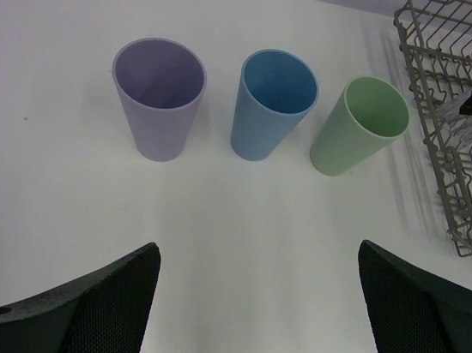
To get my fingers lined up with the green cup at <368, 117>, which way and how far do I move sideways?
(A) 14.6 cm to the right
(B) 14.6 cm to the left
(A) 14.6 cm to the right
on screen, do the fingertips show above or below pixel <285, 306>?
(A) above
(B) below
(A) above
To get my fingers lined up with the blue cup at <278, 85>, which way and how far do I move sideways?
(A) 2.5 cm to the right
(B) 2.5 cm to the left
(A) 2.5 cm to the right
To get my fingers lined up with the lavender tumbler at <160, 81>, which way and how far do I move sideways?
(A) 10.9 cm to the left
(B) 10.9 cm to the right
(A) 10.9 cm to the left
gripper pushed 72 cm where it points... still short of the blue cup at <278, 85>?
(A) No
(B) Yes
(A) No
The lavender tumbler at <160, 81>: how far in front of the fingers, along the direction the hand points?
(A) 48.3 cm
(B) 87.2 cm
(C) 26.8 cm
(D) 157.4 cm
(C) 26.8 cm
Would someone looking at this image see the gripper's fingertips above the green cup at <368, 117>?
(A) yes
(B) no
(B) no
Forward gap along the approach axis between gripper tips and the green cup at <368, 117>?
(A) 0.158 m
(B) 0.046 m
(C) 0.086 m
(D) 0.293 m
(D) 0.293 m
